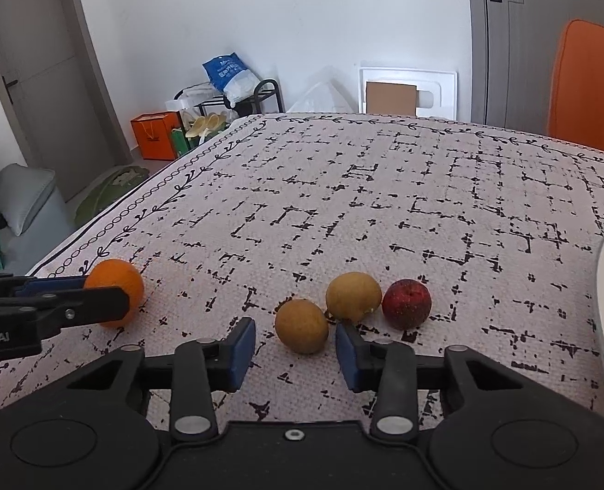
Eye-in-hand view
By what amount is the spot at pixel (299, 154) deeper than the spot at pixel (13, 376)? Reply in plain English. 17.5 cm.
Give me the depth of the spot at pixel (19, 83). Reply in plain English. Estimated at 152.4 cm.
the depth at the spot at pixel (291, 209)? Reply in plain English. Close to 26.0 cm.
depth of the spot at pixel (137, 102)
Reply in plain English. I'd estimate 228.3 cm.
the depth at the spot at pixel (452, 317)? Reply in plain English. Looks like 16.6 cm.
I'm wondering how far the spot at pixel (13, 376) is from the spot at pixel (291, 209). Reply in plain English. Roughly 24.9 cm in a straight line.
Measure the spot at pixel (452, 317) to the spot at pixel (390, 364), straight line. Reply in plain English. Best guess: 10.1 cm.
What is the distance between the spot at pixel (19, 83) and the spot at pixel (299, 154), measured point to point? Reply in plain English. Best guess: 243.4 cm.
